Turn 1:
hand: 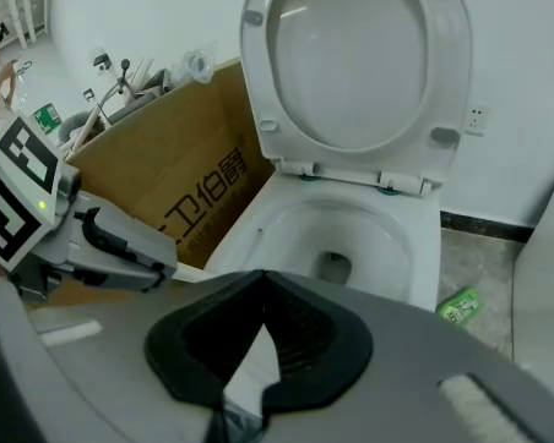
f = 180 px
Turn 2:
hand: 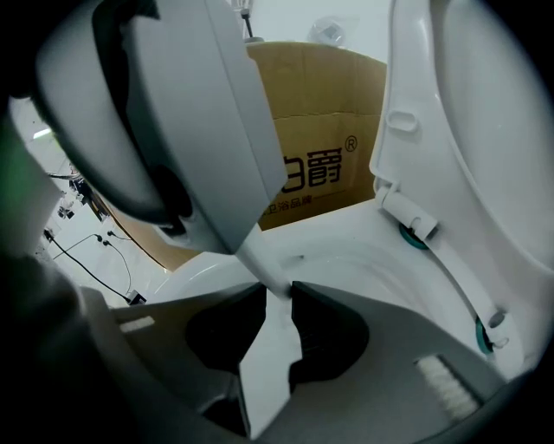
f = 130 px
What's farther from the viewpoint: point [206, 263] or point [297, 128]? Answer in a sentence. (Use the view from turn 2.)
My answer is point [297, 128].
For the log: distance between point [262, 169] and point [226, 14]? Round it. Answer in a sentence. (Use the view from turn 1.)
It's about 52 centimeters.
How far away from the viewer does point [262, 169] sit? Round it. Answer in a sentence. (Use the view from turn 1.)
Its depth is about 55 centimeters.
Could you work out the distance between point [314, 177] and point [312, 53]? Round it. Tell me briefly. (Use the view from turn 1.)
approx 24 centimeters
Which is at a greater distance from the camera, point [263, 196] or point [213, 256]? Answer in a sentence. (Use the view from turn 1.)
Point [263, 196] is further.
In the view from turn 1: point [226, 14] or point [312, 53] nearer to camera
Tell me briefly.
Point [312, 53].
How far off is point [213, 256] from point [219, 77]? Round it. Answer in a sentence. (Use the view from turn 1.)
I'd say 38 centimeters.
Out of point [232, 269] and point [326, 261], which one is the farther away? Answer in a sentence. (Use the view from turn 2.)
It's point [326, 261].
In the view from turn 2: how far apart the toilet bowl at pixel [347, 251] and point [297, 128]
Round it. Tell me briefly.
About 21 centimeters apart.
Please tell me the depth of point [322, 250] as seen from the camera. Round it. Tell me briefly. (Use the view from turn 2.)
18 centimeters or so.
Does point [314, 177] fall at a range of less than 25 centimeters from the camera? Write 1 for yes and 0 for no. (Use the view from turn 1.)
0
